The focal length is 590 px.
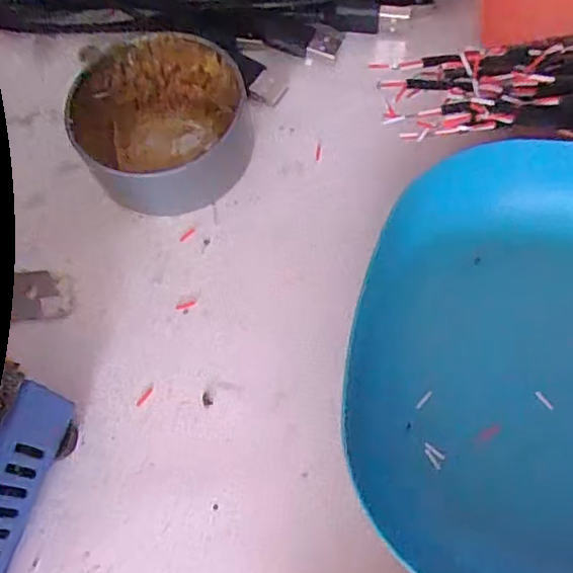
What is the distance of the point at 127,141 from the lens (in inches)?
9.19

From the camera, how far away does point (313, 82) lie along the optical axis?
0.244 metres

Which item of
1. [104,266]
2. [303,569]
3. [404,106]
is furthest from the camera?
[104,266]

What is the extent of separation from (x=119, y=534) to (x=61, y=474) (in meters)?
0.027

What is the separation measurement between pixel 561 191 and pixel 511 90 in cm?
3.7

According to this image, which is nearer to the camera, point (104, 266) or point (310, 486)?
point (310, 486)

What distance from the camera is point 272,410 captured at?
192mm

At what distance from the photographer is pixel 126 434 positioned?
0.634ft

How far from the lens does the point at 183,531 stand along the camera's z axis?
0.593ft

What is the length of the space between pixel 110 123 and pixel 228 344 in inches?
3.95

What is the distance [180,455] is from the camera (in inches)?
7.43

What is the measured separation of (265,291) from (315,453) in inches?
2.30

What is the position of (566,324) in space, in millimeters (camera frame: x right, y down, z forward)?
(91, 12, 193)

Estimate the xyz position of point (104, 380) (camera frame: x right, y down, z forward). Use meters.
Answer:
(-0.062, 0.032, 0.202)

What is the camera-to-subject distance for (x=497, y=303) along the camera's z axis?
0.646ft

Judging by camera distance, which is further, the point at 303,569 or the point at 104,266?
the point at 104,266

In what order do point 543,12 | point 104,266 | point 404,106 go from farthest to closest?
point 543,12 → point 104,266 → point 404,106

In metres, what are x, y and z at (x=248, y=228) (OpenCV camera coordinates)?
(-0.014, -0.022, 0.220)

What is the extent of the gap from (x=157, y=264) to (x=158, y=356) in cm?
3.5

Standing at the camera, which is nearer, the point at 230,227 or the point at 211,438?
the point at 211,438

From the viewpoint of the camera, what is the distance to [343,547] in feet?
0.562

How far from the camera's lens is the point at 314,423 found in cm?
18.9

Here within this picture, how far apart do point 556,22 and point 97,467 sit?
0.827 feet
